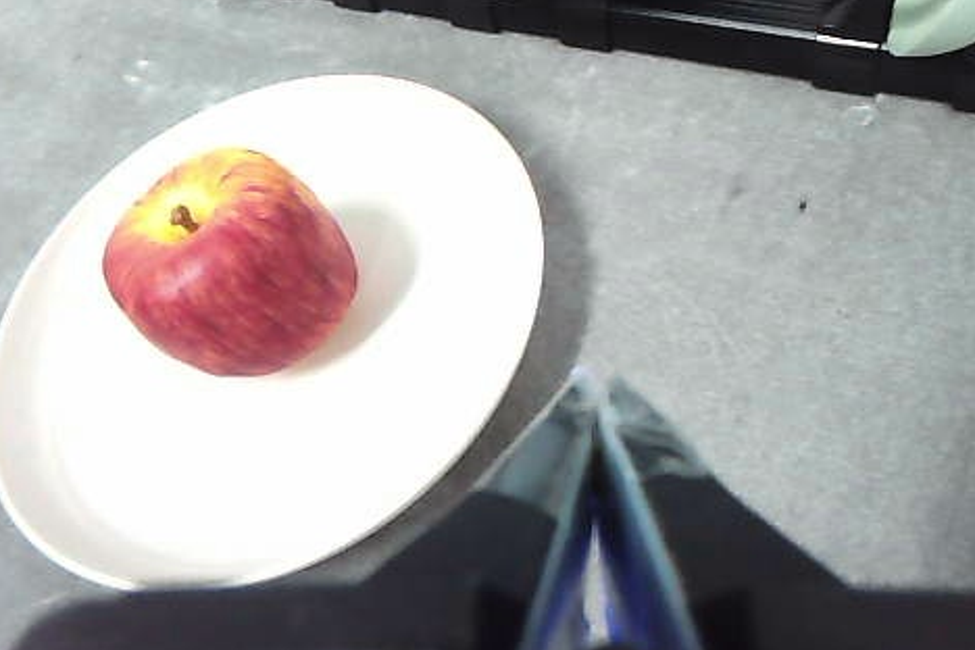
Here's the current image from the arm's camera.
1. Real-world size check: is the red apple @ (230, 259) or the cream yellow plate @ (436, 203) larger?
the cream yellow plate
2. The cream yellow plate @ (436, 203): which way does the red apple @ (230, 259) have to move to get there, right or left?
right
